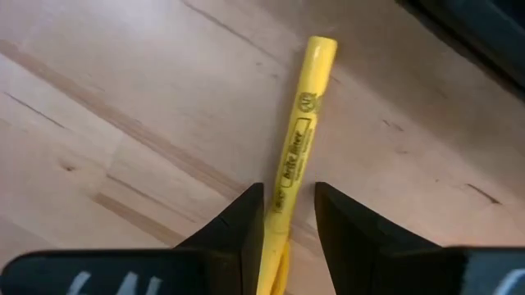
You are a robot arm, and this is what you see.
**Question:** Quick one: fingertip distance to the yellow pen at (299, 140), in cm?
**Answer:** 2.5cm

